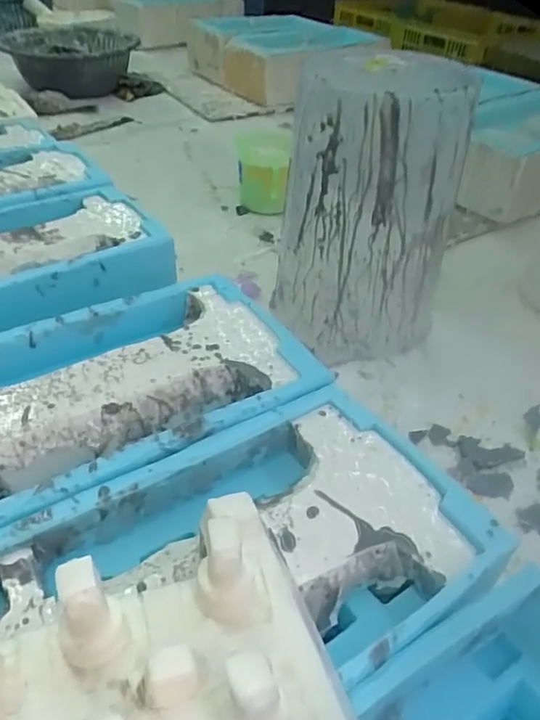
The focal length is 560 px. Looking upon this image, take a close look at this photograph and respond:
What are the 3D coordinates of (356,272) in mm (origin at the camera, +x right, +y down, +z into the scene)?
(83, -85, 537)

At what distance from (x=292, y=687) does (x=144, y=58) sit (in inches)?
73.01

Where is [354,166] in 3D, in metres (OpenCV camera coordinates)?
(0.073, -0.167, 0.480)

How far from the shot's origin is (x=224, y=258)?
75.0cm

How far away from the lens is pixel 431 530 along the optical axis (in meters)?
0.312

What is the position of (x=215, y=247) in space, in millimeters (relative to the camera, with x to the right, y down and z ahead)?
(-76, -157, 772)

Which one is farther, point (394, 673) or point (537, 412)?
point (537, 412)

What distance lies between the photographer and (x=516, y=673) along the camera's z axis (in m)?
0.281

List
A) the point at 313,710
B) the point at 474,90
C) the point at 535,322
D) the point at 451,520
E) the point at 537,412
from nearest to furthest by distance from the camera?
the point at 313,710
the point at 451,520
the point at 474,90
the point at 537,412
the point at 535,322

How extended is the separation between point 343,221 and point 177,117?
80.9 centimetres

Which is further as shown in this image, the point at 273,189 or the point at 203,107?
the point at 203,107

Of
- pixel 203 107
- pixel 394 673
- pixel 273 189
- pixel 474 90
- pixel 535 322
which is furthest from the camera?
pixel 203 107

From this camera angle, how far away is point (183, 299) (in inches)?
18.61

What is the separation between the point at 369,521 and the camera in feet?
1.046

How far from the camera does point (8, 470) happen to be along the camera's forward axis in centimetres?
33.7

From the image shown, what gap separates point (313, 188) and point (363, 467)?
28.3 centimetres

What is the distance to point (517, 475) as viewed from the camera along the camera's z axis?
1.581ft

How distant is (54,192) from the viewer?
2.076 ft

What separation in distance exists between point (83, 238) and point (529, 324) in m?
0.555

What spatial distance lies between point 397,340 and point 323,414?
0.245 metres

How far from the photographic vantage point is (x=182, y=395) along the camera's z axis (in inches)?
15.42

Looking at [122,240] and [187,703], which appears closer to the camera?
[187,703]

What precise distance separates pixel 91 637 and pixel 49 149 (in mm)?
682
